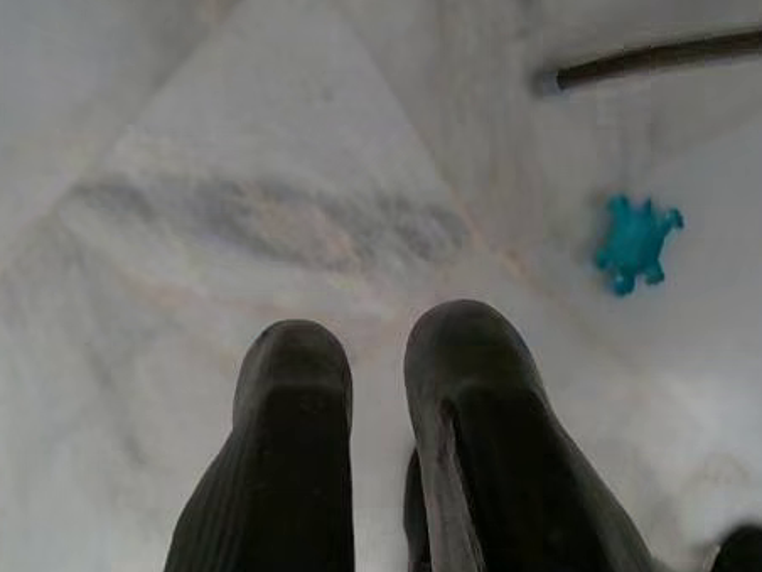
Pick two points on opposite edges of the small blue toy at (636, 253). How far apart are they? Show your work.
Real size ≈ 8.9 cm
Edges: (627, 294), (649, 199)
Size in the image = √((649 - 627)² + (294 - 199)²) = 98 px
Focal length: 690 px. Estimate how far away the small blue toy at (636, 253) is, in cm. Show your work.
Depth = focal length · real size / size in the image = 690 · 8.9 / 98 = 62.7 cm
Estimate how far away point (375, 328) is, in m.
0.65
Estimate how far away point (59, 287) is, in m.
0.66
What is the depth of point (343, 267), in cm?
65.1
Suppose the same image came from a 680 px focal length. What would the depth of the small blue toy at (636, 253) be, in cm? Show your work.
Depth = focal length · real size / size in the image = 680 · 8.9 / 98 = 61.8 cm
